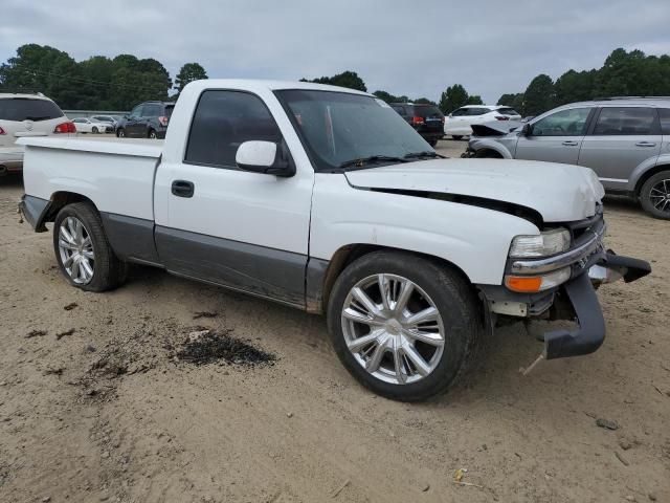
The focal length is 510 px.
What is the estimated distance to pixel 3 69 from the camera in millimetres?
78125

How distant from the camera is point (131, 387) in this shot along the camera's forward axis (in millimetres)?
3174

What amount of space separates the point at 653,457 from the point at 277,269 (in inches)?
91.2

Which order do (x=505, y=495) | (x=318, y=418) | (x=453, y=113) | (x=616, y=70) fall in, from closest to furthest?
1. (x=505, y=495)
2. (x=318, y=418)
3. (x=453, y=113)
4. (x=616, y=70)

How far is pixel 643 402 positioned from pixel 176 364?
2937 millimetres

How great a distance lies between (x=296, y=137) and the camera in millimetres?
3275

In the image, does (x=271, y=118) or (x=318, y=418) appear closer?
(x=318, y=418)

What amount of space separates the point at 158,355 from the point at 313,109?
2.02 meters

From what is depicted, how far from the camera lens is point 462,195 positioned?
108 inches

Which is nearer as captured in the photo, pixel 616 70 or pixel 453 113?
pixel 453 113

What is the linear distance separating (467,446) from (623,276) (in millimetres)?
1666

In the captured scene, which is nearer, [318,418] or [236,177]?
[318,418]

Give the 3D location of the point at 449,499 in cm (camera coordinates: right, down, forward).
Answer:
(52, 113, 233)

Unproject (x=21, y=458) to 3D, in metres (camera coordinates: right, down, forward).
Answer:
(-1.55, 1.02, 2.53)

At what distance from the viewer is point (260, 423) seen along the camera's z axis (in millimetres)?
2840

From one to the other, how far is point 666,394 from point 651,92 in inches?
3299

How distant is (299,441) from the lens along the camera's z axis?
2697 mm

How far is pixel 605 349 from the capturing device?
12.1 feet

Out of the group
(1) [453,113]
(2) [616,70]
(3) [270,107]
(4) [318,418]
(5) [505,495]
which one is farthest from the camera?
(2) [616,70]

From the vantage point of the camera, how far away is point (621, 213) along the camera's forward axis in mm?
8570

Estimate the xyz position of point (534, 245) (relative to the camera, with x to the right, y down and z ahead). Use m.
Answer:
(0.99, -0.03, 2.54)

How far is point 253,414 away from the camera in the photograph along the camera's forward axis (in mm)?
2914

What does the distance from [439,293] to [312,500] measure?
46.7 inches
